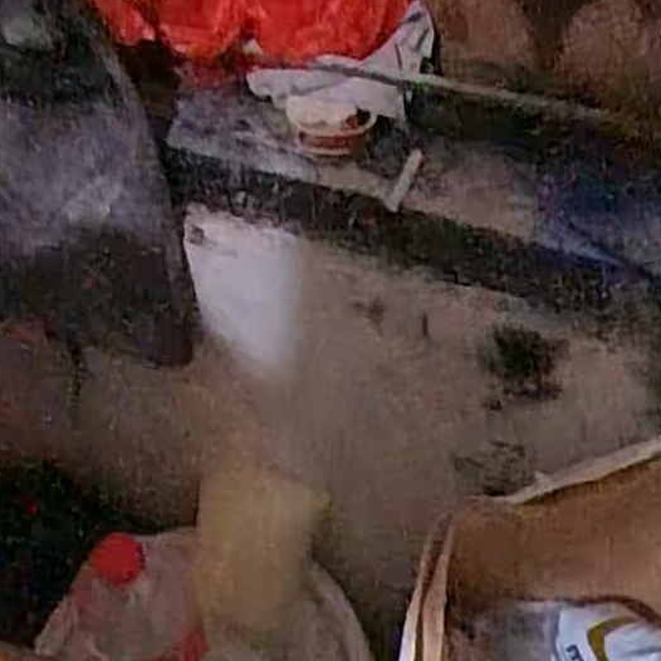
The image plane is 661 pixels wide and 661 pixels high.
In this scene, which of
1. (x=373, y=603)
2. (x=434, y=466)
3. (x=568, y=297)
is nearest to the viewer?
(x=568, y=297)

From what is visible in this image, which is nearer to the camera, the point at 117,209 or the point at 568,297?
the point at 568,297

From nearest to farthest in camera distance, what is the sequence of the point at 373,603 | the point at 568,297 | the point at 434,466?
1. the point at 568,297
2. the point at 434,466
3. the point at 373,603

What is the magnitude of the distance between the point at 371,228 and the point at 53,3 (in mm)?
248

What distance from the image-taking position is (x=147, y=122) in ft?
2.223

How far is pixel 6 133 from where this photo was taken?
0.694m

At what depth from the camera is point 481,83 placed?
25.18 inches

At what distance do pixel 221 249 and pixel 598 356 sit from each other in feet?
0.905

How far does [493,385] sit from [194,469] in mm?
298

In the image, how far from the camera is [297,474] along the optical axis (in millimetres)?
855

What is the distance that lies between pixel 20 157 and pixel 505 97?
0.340m

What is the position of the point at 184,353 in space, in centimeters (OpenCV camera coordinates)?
(-11.6, 1.8, 79.5)

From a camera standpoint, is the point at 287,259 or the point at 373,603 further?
the point at 373,603

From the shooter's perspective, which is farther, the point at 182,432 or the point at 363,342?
the point at 182,432

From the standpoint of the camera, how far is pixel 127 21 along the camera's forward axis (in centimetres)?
65.8

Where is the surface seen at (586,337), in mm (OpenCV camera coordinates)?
(168, 4, 656)

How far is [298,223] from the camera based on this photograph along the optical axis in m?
0.696

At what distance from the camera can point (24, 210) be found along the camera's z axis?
2.416 ft

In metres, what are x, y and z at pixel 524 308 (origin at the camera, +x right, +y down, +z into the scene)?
(0.129, -0.015, 0.662)

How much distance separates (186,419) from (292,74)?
12.18 inches

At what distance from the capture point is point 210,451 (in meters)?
0.860

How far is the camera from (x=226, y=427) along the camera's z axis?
83.3 centimetres

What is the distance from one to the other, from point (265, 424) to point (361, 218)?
222mm
